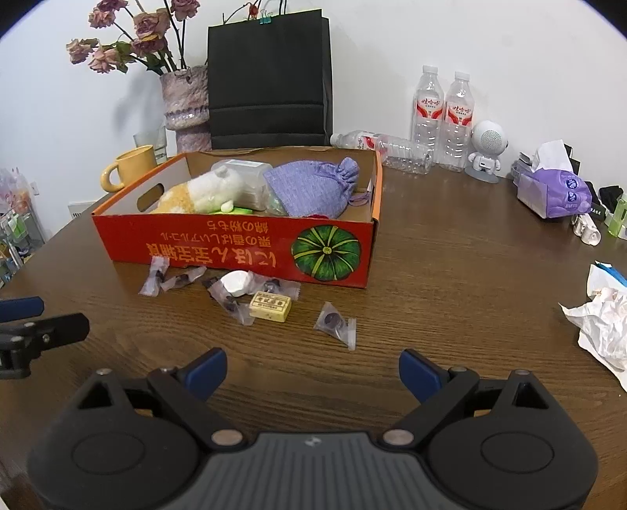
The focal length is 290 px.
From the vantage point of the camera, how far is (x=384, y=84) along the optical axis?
514 millimetres

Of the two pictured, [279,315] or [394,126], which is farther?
[394,126]

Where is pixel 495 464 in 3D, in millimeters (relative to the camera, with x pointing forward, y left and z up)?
(41, -36, -36)

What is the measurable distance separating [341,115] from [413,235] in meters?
0.409

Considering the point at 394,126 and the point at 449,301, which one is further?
the point at 394,126

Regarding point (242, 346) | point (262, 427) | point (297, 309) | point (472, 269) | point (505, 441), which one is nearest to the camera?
point (505, 441)

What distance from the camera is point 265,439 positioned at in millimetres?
55

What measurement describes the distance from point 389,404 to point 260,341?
4.31 inches

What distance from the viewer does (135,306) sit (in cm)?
25.6

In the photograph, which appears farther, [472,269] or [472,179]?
[472,179]

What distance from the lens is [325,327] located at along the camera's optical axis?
22.6cm

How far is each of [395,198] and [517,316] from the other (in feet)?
0.856

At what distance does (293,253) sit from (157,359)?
5.84 inches

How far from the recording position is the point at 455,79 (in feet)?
1.456

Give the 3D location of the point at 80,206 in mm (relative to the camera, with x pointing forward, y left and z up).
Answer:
(963, 1048, 342)

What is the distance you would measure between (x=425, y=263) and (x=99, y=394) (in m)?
0.302

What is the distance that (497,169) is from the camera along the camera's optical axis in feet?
1.693

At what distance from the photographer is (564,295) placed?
0.823 ft

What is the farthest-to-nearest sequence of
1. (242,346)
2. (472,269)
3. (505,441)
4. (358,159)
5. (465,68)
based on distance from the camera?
1. (465,68)
2. (358,159)
3. (472,269)
4. (242,346)
5. (505,441)

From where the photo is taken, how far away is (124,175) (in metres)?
0.505

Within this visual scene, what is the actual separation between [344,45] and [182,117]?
39.4 cm

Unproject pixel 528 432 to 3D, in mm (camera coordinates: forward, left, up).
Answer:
(48, -50, -35)

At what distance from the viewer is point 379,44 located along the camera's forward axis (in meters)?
0.453
